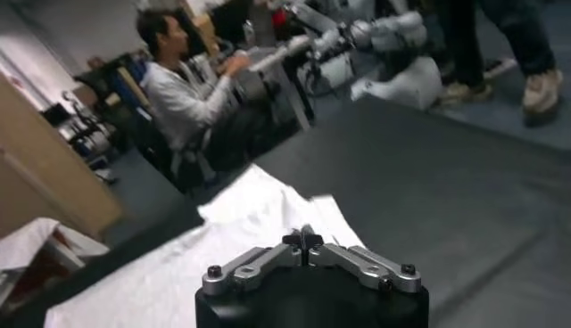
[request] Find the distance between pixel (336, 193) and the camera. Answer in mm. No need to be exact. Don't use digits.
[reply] Five hundred sixty millimetres.
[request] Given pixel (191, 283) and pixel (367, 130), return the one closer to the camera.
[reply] Pixel (191, 283).
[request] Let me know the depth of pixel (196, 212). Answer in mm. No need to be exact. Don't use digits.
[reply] Seven hundred twenty-four millimetres.
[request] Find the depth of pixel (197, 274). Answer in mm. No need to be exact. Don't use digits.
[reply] Five hundred forty millimetres.
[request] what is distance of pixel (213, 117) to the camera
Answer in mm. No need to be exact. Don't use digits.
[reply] One thousand five hundred thirty-nine millimetres.
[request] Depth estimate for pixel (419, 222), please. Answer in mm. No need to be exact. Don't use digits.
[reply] Four hundred twenty-six millimetres.
